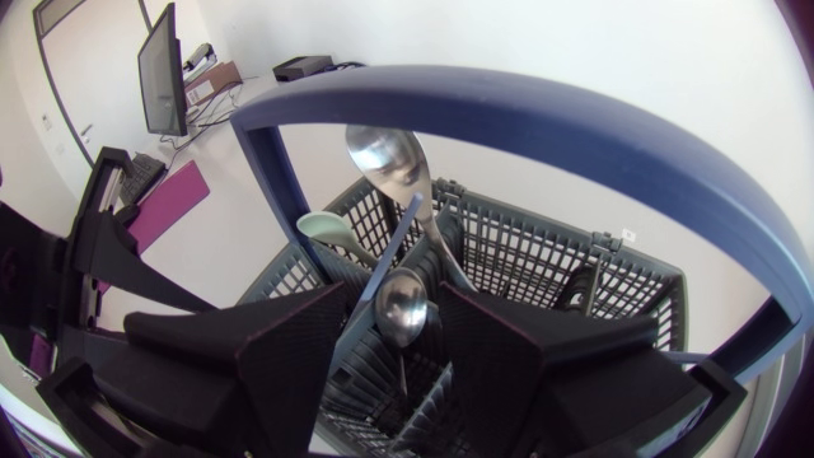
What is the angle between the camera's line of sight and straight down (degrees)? 42°
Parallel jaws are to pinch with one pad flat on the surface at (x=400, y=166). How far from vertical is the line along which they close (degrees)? 63°
